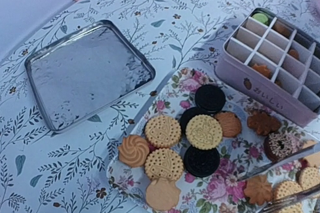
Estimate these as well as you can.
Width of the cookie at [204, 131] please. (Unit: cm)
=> 4.8 centimeters
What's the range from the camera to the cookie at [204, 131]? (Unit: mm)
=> 280 millimeters
